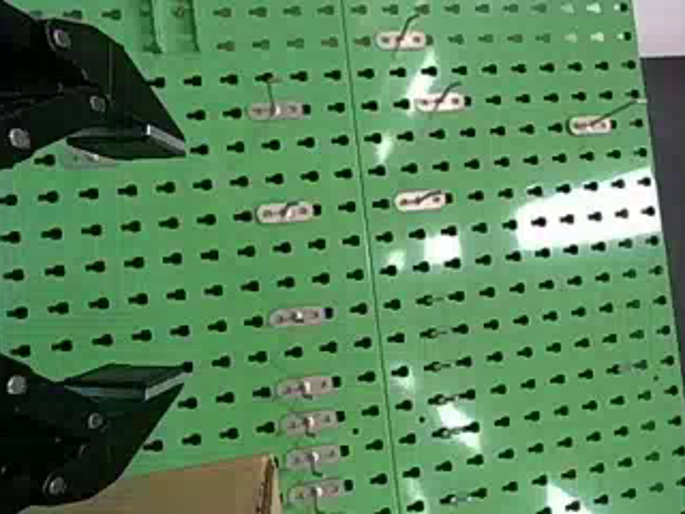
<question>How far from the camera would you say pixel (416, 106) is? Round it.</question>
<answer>Roughly 77 centimeters</answer>
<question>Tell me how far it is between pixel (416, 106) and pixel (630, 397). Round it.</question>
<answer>Roughly 64 centimeters</answer>
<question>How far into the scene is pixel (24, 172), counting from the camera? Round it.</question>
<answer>Roughly 71 centimeters</answer>
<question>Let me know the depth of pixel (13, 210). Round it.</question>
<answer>Roughly 71 centimeters</answer>
